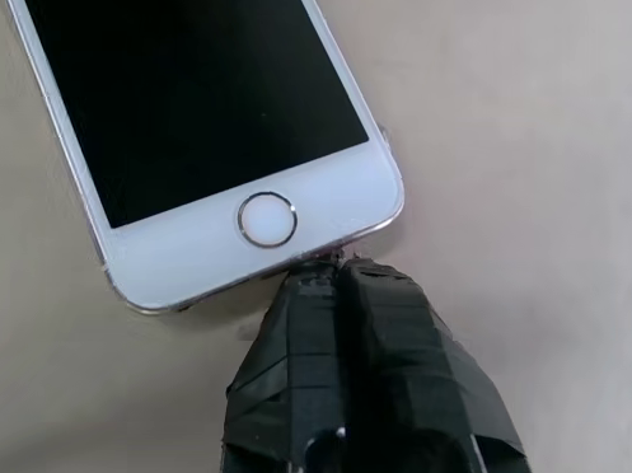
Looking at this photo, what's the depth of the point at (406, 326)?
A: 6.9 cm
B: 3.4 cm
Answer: A
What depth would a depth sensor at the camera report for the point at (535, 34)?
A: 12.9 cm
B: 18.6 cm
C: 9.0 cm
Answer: A
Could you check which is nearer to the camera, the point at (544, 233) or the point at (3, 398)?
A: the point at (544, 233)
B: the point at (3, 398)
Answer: B
